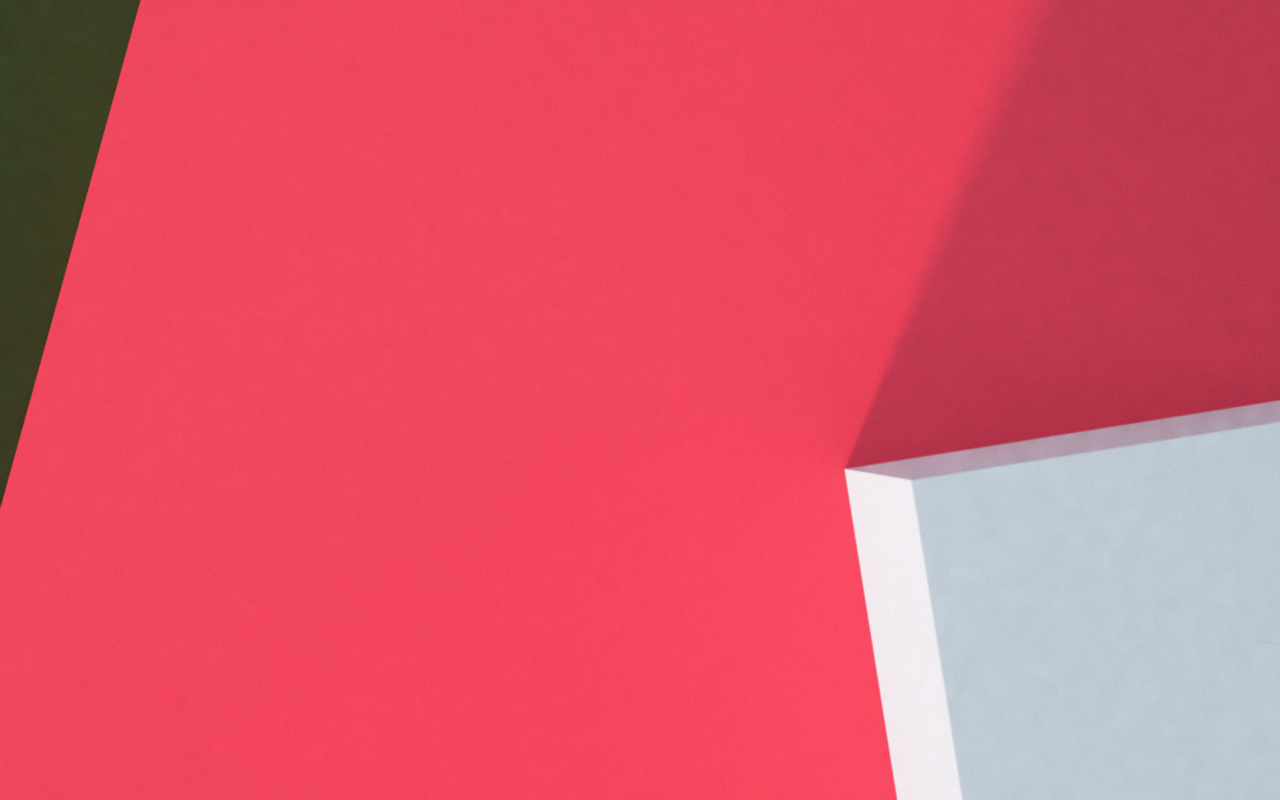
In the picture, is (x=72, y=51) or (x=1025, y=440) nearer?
(x=1025, y=440)

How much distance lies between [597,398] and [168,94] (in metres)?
0.048

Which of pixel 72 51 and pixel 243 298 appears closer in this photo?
pixel 243 298

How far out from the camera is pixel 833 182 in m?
0.192

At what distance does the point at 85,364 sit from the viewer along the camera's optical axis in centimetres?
19.2

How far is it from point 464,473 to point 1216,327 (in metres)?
0.070

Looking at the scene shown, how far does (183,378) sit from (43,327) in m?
0.225

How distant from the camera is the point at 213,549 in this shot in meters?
0.192

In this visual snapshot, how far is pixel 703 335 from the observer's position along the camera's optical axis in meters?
0.192

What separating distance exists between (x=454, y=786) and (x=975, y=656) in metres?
0.064

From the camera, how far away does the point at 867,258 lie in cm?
19.2

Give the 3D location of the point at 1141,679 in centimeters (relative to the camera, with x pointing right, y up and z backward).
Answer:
(3.5, -1.9, -14.5)

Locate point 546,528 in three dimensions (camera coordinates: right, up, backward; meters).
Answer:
(-0.009, -0.012, -0.192)

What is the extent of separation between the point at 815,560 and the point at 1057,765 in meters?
0.050

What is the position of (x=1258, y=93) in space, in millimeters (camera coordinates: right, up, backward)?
(57, 28, -192)

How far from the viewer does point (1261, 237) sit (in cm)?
19.2

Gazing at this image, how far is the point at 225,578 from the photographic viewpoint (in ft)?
0.628

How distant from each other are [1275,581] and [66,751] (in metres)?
0.109

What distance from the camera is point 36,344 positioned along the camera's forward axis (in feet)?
1.313

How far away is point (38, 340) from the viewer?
0.401 m

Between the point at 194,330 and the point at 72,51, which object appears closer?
the point at 194,330
